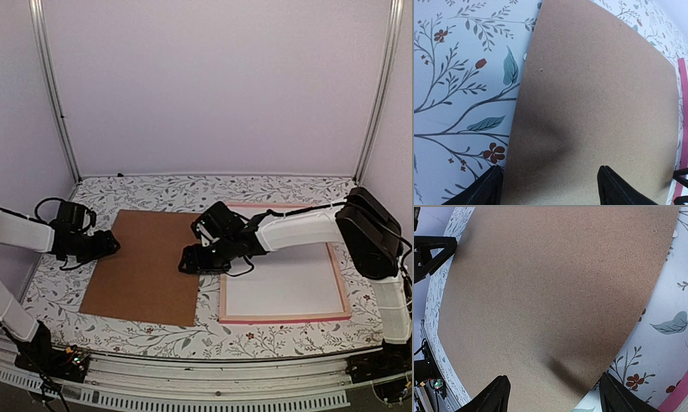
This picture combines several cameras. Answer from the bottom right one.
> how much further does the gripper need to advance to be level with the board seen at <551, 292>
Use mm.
The fingertips would draw even with the board seen at <551, 292> after a forward move of 51 millimetres.
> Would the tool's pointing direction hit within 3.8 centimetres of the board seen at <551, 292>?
no
